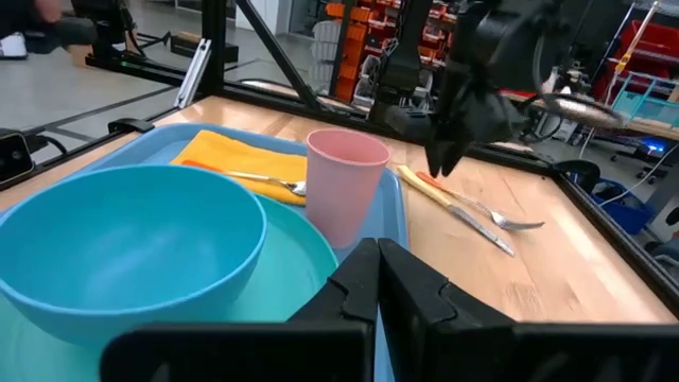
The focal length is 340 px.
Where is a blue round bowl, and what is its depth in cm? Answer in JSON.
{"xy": [131, 244], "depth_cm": 26.8}
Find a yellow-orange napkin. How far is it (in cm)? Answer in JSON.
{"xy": [215, 153], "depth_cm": 46.0}
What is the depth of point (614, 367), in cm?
3.5
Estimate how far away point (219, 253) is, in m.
0.282
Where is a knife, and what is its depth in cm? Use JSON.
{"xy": [408, 176], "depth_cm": 54.1}
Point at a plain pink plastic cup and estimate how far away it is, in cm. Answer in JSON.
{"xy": [337, 173], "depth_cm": 29.5}
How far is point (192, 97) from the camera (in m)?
0.650
